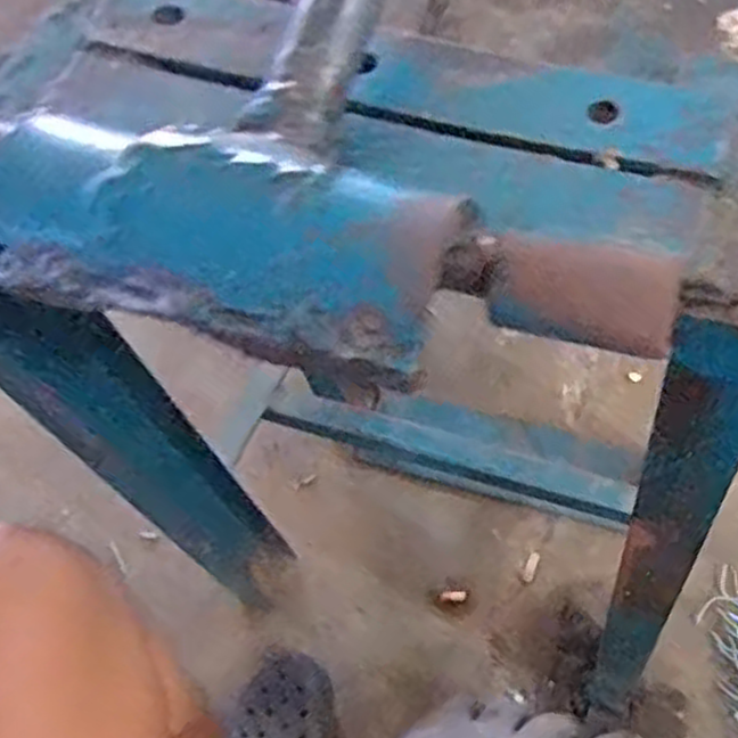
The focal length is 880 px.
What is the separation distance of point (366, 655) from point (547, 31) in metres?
0.72

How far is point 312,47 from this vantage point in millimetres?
262

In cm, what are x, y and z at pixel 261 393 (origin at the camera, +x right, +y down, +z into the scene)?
(-9.1, 2.7, 85.3)

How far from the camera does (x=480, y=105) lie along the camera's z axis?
274 millimetres

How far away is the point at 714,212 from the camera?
23.8cm

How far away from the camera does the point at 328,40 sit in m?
0.26

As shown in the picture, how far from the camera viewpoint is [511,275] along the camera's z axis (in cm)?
22.3

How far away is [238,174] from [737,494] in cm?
78.1

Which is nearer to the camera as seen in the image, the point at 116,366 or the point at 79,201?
the point at 79,201

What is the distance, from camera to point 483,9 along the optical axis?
1.046ft

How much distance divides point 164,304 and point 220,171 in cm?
3.5

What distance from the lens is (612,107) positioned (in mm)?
265

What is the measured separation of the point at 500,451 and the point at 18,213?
658 mm

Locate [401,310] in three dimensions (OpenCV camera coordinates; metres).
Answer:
(0.009, -0.013, 0.216)

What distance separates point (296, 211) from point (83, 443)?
420 millimetres

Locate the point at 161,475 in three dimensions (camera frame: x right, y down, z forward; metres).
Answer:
(-0.138, 0.078, 0.659)

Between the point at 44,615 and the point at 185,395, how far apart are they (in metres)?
0.60

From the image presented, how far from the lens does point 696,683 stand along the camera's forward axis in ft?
2.64

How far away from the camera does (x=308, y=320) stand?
22.4 cm
